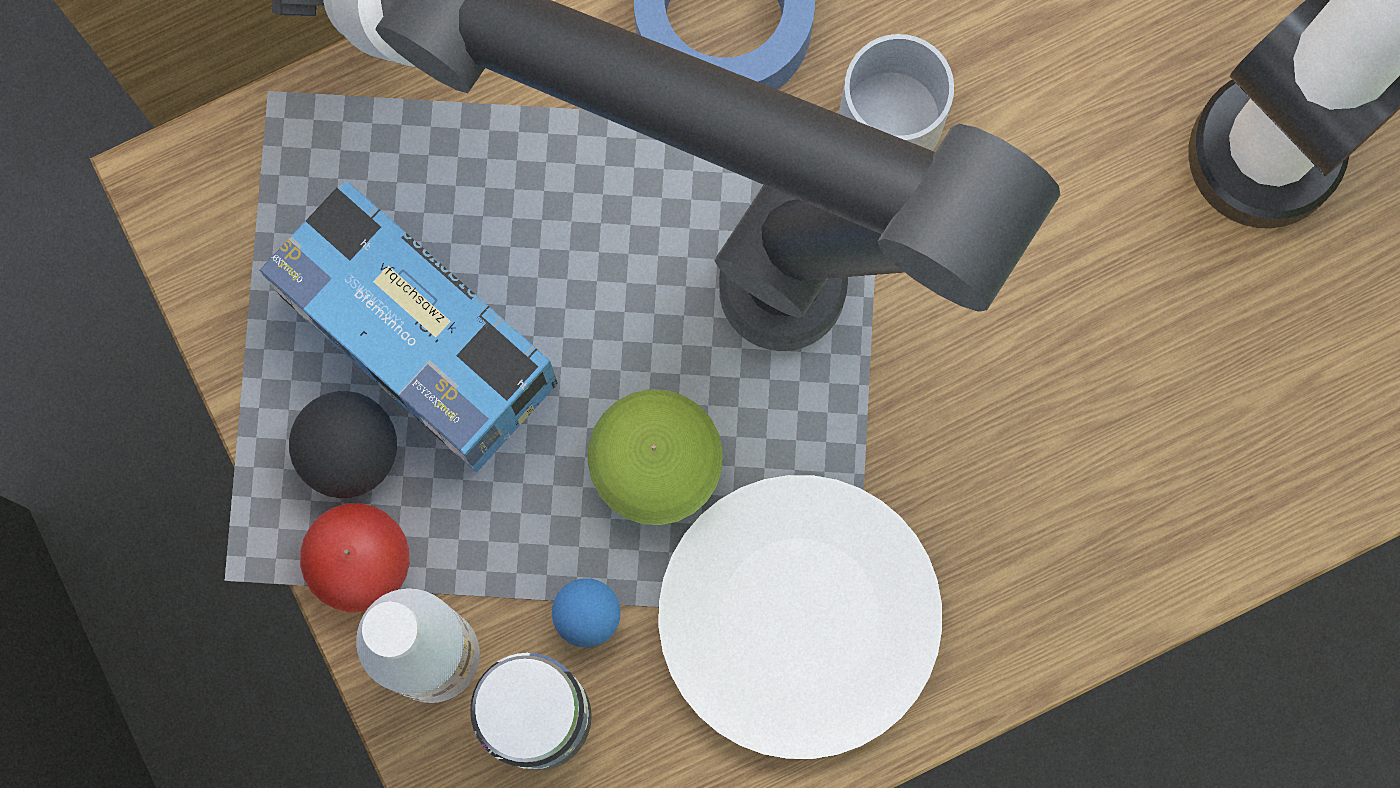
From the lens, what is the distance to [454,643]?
155.3 centimetres

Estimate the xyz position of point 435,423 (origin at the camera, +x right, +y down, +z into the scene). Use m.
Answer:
(-0.159, 0.018, 1.626)

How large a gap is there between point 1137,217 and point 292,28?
1.002 m

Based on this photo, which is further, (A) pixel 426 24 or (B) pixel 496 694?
(B) pixel 496 694

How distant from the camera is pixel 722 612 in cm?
169.4

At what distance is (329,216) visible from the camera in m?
1.646

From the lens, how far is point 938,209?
127.0 centimetres

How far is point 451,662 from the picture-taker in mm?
1555

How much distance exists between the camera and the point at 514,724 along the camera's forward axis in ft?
5.115

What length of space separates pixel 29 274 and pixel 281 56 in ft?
1.256

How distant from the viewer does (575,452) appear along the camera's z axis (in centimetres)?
171.4

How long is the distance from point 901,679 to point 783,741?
0.271 feet

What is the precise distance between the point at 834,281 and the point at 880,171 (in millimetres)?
398

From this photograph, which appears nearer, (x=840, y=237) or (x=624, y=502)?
(x=840, y=237)

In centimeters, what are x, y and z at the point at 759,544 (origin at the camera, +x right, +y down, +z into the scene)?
(3.7, 9.5, 169.9)

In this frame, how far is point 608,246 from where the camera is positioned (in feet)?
5.690

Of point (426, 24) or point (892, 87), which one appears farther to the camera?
point (892, 87)
